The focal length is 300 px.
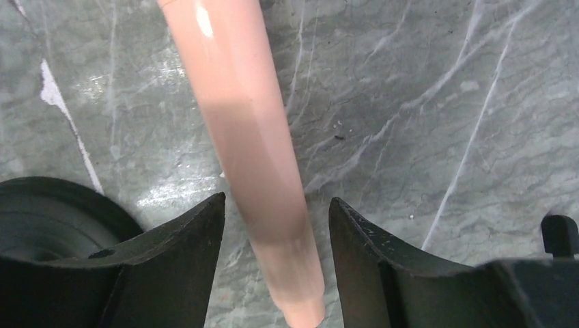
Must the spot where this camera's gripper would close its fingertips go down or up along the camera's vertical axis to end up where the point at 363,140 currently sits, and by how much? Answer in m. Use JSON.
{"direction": "up", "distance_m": 0.031}

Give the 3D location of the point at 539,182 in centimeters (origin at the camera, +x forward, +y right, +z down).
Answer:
(16.5, 14.2, 1.0)

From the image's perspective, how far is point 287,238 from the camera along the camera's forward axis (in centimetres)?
13.7

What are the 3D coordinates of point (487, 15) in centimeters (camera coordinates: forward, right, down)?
(13.3, 9.0, -6.8)

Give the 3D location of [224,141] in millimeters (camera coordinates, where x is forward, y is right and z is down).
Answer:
(119, -26, -10)

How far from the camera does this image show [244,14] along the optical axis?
0.327 ft

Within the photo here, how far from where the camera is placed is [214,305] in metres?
0.192

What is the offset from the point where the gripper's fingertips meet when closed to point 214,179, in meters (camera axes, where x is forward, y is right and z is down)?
(0.010, -0.034, -0.010)

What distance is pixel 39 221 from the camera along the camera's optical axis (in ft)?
0.489

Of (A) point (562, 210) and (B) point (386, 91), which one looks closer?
(B) point (386, 91)

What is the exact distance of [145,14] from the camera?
0.130 meters

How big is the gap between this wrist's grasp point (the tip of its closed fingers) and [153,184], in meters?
0.069

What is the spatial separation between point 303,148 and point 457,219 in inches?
4.00

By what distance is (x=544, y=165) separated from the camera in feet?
0.527

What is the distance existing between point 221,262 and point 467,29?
7.07 inches

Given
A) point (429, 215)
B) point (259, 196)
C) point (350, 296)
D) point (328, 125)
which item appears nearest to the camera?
point (350, 296)

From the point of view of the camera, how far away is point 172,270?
8.0 centimetres

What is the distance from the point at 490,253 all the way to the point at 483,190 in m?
0.046

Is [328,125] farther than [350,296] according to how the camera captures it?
Yes

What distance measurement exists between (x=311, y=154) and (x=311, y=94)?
0.031 meters

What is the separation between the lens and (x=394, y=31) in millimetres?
134

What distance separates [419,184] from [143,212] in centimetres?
15.6

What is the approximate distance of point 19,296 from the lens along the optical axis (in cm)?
3.8

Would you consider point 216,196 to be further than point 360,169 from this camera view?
No

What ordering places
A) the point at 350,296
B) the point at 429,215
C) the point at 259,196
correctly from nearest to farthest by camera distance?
the point at 350,296
the point at 259,196
the point at 429,215

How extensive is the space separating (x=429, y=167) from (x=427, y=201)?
2.1 centimetres

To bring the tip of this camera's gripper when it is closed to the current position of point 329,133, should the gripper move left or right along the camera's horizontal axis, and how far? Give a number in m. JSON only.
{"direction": "right", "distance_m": 0.027}
